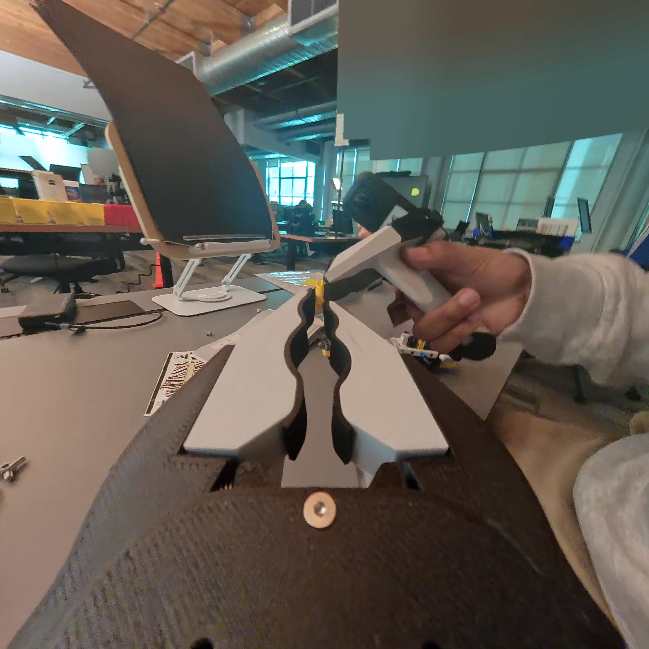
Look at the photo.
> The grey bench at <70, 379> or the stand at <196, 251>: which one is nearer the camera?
grey bench
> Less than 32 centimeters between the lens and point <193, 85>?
no
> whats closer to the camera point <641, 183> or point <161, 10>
point <161, 10>
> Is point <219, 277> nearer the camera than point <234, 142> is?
no
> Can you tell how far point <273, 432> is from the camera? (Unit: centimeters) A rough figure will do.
7
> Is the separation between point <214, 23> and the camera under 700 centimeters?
yes
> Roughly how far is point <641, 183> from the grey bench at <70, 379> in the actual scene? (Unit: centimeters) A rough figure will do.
723
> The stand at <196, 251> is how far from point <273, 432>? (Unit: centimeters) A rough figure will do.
51
